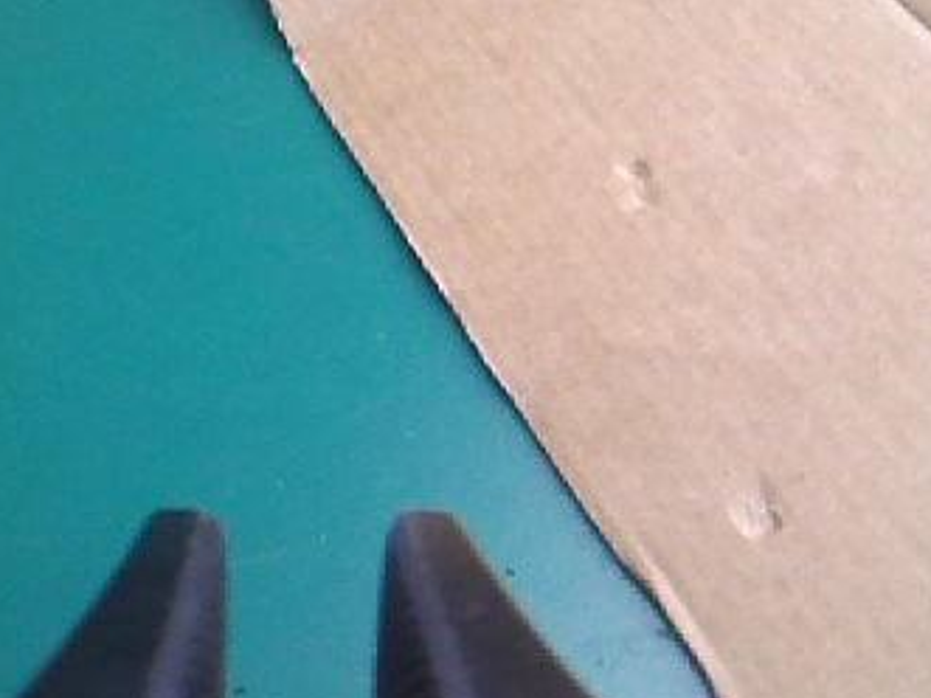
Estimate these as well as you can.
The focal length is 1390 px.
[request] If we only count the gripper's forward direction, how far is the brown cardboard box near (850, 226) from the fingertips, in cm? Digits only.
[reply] 14.2
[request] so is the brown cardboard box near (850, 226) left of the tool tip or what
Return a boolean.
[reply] False
